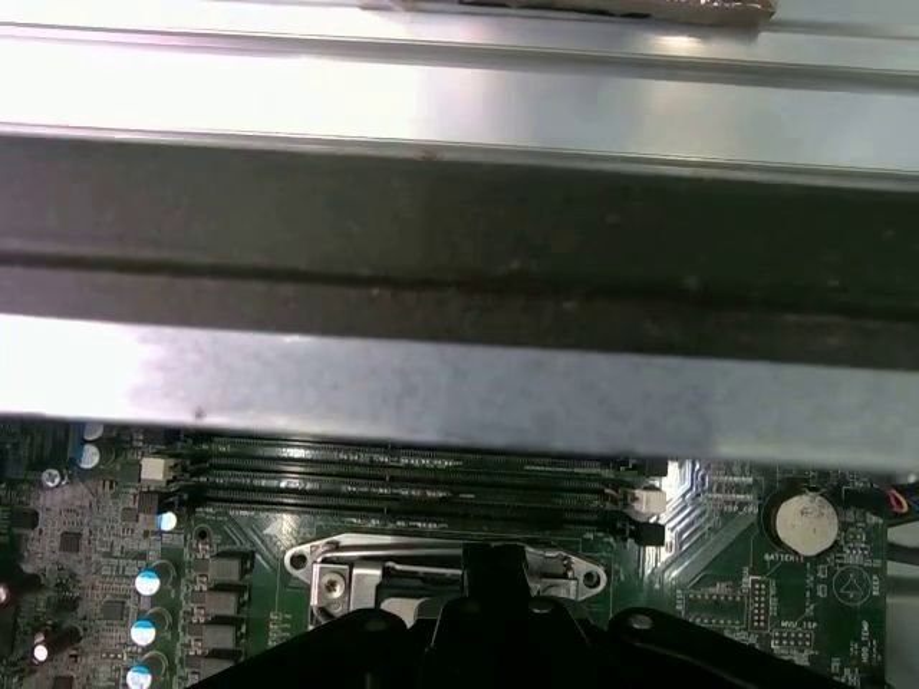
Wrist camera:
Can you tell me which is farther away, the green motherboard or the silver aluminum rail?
The silver aluminum rail.
